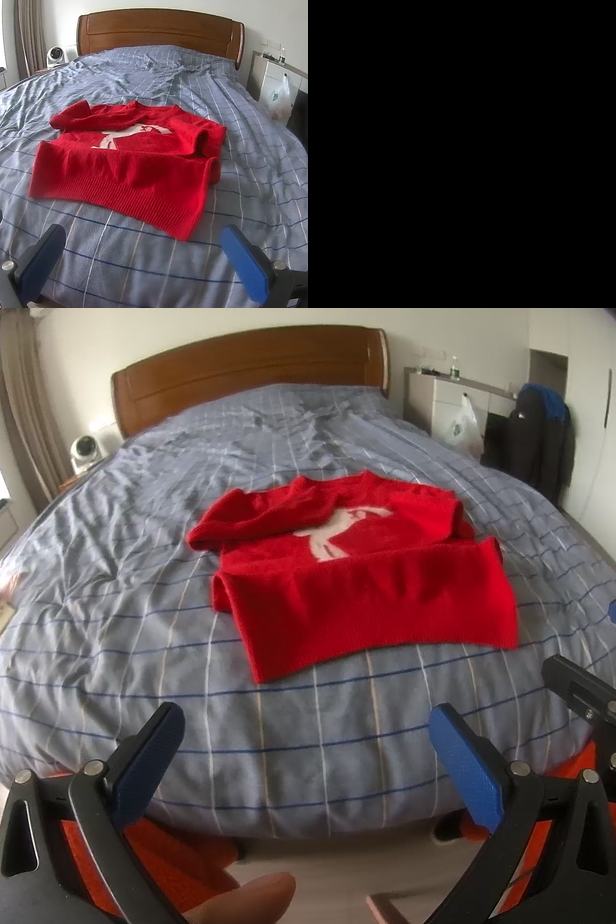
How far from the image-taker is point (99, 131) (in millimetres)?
419

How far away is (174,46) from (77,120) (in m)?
1.430

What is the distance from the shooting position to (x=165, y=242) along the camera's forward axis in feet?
0.718

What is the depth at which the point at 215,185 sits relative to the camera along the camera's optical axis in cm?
30.0

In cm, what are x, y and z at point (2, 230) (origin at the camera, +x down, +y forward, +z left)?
(12.2, 20.6, 25.2)

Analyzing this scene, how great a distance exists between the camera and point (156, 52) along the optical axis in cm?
138.6

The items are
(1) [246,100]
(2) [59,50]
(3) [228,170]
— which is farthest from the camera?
(2) [59,50]

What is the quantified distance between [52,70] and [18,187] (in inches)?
51.09

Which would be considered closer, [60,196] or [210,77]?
[60,196]

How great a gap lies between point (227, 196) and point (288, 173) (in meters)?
0.211

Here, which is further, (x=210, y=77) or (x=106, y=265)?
(x=210, y=77)

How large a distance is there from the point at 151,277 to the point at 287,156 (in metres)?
0.440

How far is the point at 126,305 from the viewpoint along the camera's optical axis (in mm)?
168

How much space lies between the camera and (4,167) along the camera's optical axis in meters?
0.298

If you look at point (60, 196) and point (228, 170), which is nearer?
point (60, 196)

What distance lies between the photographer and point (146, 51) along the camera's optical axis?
1.405 m

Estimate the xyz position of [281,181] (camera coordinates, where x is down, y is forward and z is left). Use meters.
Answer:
(0.051, 0.328, -0.283)

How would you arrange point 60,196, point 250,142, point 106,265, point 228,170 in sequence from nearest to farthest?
point 106,265 < point 60,196 < point 228,170 < point 250,142

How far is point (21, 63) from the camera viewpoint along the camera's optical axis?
174.1 centimetres

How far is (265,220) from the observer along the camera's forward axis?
9.91 inches

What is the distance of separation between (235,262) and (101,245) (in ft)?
0.602

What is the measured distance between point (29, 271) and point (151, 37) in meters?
1.966

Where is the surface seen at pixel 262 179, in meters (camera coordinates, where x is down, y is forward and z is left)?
(0.048, 0.331, -0.228)
